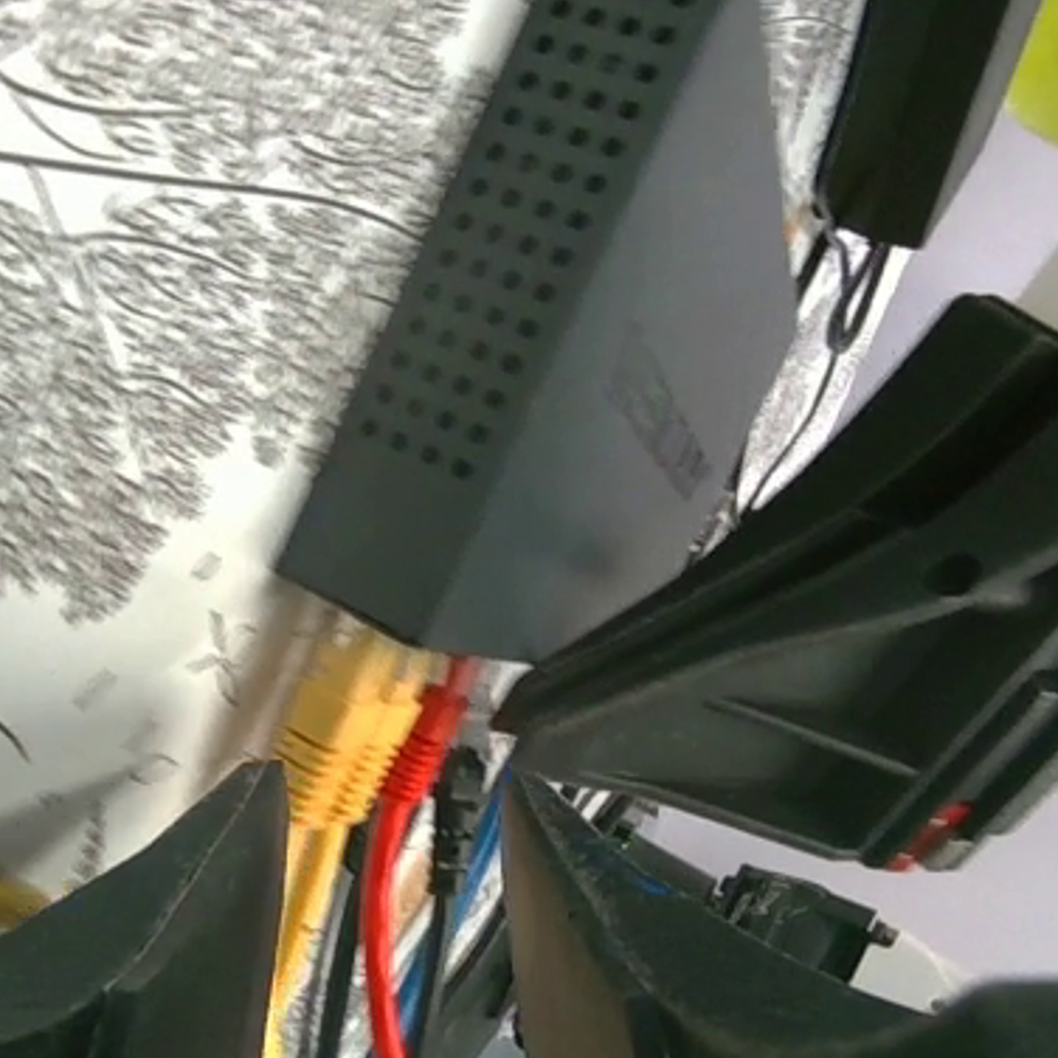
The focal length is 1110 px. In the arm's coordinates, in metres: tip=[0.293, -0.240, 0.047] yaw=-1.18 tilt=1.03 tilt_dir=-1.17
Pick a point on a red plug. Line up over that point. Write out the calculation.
Red plug: pixel (437, 721)
Spot straight below the gripper: (218, 702)
Offset right in the picture: about 0.032 m
Offset up in the picture: about -0.027 m
Picture right, in the arm's axes = (cos(yaw), sin(yaw)) = (cos(-1.18), sin(-1.18)) = (0.381, -0.925)
Picture up, in the arm's axes = (-sin(yaw), cos(yaw)) = (0.925, 0.381)
Move = offset right * picture right + offset up * picture up = 0.032 * (0.381, -0.925) + (-0.027) * (0.925, 0.381) = (-0.013, -0.040) m
New position = tip + move = (0.293, -0.240) + (-0.013, -0.040) = (0.280, -0.280) m
Length of the move = sqrt((-0.013)^2 + (-0.040)^2) = 0.042 m
Lined up before moving (within 0.02 m)? 0.042 >= 0.02, so no
